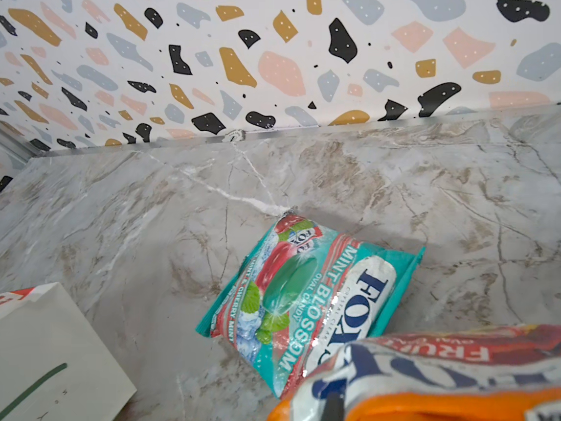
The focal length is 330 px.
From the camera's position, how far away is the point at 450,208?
0.262 meters

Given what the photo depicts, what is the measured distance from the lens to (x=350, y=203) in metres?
0.321

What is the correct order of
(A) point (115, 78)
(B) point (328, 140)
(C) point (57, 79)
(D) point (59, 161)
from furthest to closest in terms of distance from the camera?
1. (D) point (59, 161)
2. (C) point (57, 79)
3. (A) point (115, 78)
4. (B) point (328, 140)

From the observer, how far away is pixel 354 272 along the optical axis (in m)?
0.230

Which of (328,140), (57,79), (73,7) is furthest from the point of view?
(57,79)

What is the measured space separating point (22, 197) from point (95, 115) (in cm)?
20.9

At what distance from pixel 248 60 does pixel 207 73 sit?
0.072 m

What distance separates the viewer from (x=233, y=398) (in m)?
0.266

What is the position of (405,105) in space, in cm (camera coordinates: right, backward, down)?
(14.8, -36.8, -11.6)

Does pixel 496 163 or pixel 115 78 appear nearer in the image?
pixel 496 163

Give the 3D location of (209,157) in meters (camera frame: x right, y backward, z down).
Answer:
(-0.093, -0.495, -0.069)

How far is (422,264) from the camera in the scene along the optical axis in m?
0.247

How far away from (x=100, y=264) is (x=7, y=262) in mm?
221

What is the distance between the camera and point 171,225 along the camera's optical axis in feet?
1.455

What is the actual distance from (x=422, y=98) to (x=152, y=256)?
0.357m

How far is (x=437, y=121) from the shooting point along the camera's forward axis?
0.324 m

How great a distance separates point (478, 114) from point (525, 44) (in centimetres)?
6.7

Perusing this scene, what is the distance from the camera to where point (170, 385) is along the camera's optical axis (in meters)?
0.302

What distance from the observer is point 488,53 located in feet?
0.937

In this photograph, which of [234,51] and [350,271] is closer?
[350,271]

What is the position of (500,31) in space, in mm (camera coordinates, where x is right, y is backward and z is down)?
(198, -268, -152)

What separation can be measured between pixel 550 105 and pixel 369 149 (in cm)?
18.9

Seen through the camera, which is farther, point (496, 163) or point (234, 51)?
point (234, 51)
